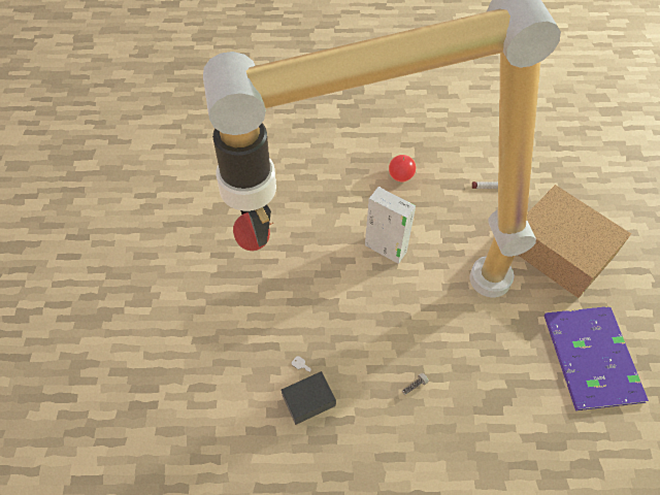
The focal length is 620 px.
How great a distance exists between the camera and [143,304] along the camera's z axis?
1330mm

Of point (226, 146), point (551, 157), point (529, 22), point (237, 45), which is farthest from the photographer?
point (237, 45)

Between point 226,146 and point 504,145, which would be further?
point 504,145

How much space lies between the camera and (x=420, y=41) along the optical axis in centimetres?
74.7

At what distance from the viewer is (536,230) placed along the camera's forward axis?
1.330 meters

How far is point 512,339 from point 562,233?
255 millimetres

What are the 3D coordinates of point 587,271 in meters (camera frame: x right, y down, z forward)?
(0.530, 0.050, 1.274)

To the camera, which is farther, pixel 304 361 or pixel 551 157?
pixel 551 157

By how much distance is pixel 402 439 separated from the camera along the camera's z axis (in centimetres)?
117.4

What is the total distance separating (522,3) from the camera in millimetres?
749

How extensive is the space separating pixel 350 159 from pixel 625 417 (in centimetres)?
83.8

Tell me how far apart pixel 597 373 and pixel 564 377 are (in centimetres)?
6.4

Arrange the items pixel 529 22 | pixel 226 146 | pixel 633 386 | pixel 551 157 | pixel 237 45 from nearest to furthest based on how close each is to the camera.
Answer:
pixel 529 22, pixel 226 146, pixel 633 386, pixel 551 157, pixel 237 45

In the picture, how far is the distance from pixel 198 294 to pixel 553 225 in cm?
78.3

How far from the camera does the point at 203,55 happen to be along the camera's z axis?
176.4 centimetres

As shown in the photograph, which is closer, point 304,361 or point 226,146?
point 226,146

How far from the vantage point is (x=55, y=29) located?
1825 millimetres

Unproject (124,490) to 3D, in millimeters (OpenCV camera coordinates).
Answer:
(-374, 442, 1124)

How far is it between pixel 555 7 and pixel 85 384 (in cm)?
167.6

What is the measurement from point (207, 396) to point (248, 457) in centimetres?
14.6

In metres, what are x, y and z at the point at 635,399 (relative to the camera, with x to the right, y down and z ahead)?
(0.596, 0.296, 1.204)

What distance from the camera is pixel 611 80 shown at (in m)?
1.708

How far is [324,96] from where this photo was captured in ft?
5.494
